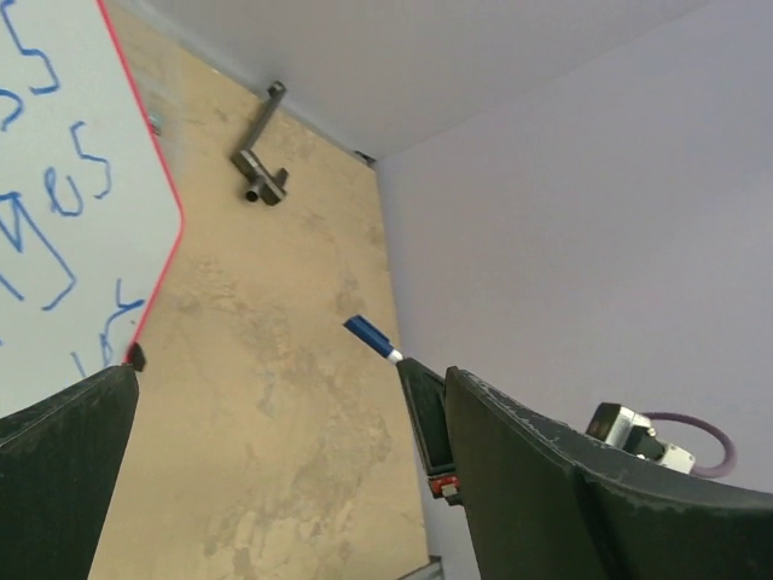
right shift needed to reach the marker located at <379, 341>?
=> yes
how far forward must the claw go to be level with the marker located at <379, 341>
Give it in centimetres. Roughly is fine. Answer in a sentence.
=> The remaining forward travel before the fingers are even with the marker located at <379, 341> is 15 centimetres.
